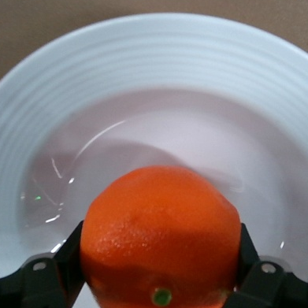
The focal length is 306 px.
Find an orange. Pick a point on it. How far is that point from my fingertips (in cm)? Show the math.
Where the fingertips would meet: pixel (162, 245), depth ≈ 16.4 cm
Orange: pixel (161, 237), depth ≈ 11.1 cm
Forward = object depth - fingertip depth = 11.1 - 16.4 = -5.3 cm
Right of the fingertips ≈ 0.3 cm
Down from the fingertips ≈ -2.3 cm
Total distance = √(forward² + right² + down²) = √((-5.3)² + 0.3² + (-2.3)²) = 5.8 cm
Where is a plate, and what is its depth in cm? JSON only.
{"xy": [187, 72], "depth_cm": 14.4}
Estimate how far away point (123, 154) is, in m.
0.164
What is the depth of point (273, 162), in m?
0.159
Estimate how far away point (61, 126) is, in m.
0.154
